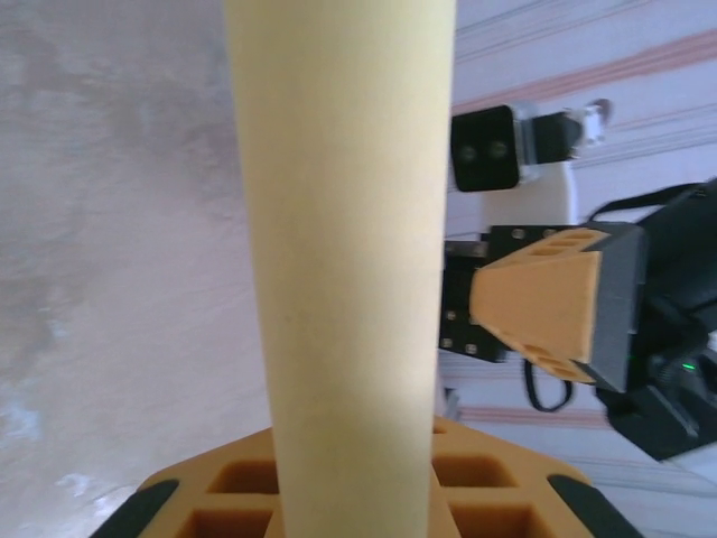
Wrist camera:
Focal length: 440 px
(1) Quick sanity check: the point at x=31, y=84 more than 11 cm out from the camera? Return JSON.
Solution: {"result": true}
(2) Find the distance between the sheet at pixel x=605, y=73 and the camera. Report lengths in cm. Roughly is fine. Return JSON.
Solution: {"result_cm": 58}
(3) How far does the camera sit from the point at x=175, y=271? Report lengths in cm. Roughly is fine. Return JSON.
Solution: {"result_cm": 29}
